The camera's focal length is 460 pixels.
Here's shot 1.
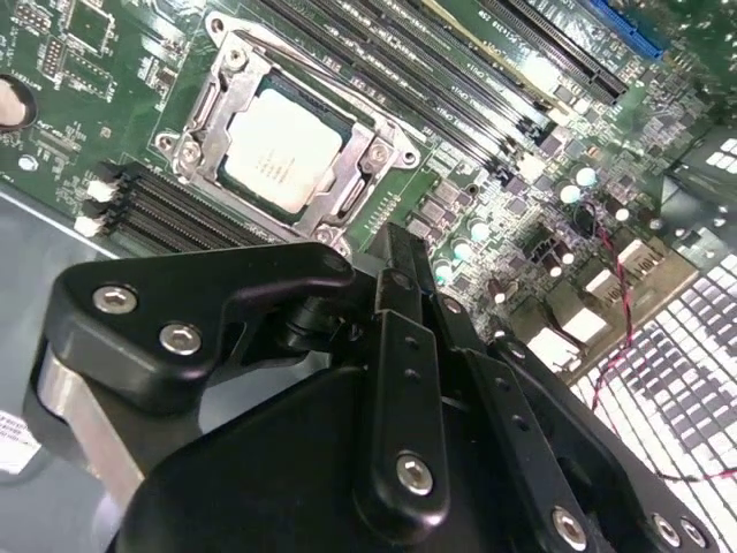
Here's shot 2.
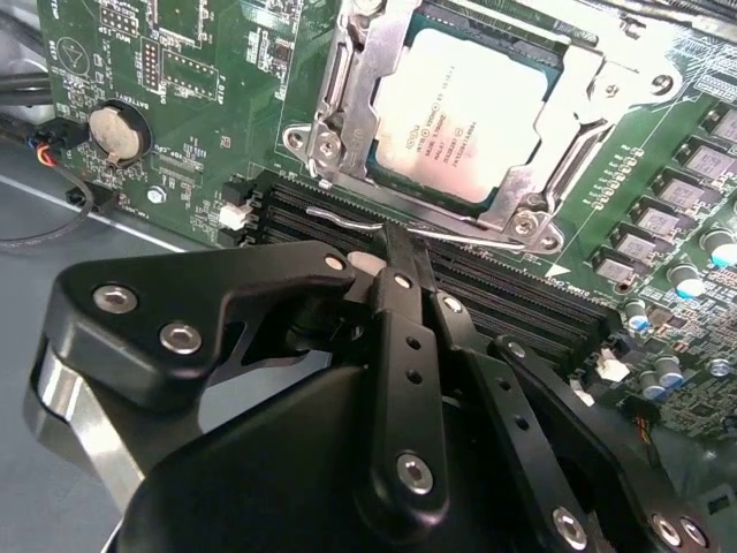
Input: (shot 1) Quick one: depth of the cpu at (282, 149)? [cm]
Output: 19.7 cm, roughly.
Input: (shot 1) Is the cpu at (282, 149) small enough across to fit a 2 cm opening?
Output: no
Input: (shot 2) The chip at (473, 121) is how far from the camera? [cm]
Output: The depth is 13.3 cm.
